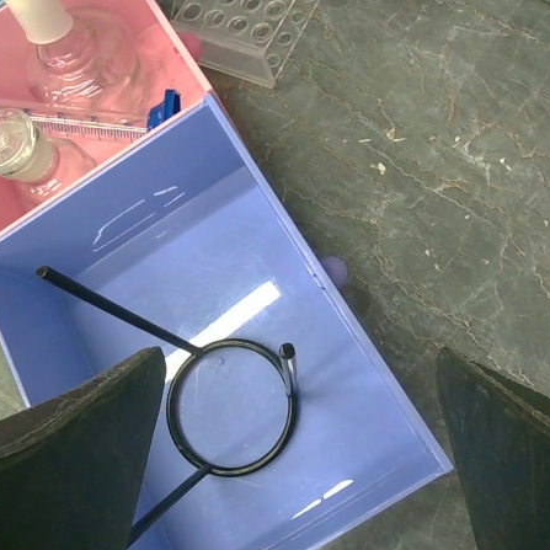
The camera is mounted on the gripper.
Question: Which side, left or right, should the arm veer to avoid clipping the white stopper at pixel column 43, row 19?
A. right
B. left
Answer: A. right

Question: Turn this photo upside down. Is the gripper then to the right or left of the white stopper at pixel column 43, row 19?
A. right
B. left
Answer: B. left

